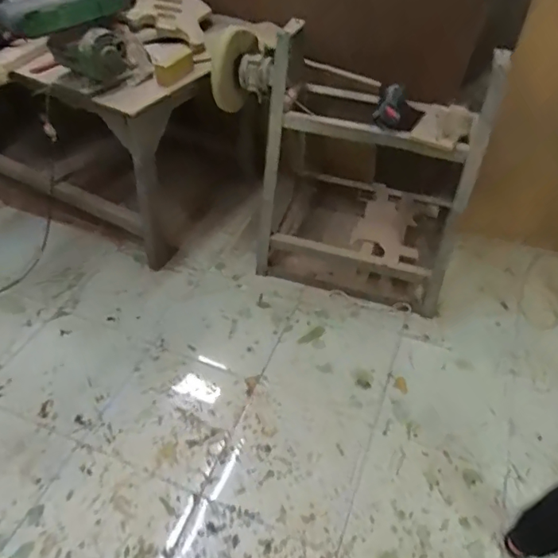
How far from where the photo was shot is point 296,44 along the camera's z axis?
1.85 metres

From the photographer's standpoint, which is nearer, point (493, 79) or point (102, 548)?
point (102, 548)

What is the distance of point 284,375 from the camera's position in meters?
1.68

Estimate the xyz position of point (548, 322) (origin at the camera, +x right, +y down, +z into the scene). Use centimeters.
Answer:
(102.1, 16.4, 187.3)

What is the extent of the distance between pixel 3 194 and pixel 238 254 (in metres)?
0.99

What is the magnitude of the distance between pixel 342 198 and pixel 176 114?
2.660 feet

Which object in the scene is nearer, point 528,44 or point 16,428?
point 16,428

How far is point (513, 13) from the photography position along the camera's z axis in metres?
1.74

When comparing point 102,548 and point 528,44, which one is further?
point 528,44

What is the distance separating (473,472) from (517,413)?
28.5 centimetres

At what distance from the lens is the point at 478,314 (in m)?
1.90

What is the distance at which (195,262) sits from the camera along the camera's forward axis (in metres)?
2.12

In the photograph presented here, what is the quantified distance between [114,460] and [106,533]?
195mm

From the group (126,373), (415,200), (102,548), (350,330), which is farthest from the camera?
(415,200)

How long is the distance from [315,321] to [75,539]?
1.01 m

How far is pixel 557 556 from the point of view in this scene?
131.4cm

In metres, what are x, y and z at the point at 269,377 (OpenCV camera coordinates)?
(-0.033, 0.332, 1.674)

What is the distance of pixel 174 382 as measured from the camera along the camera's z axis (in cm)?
162.5

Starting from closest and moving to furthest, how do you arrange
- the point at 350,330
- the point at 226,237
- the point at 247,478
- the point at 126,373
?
the point at 247,478, the point at 126,373, the point at 350,330, the point at 226,237

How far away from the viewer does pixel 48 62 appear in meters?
1.49

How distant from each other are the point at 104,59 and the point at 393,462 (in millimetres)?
1464

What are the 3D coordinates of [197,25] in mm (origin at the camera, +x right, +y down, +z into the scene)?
(-330, -1028, 1984)

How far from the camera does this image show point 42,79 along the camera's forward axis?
161.7cm
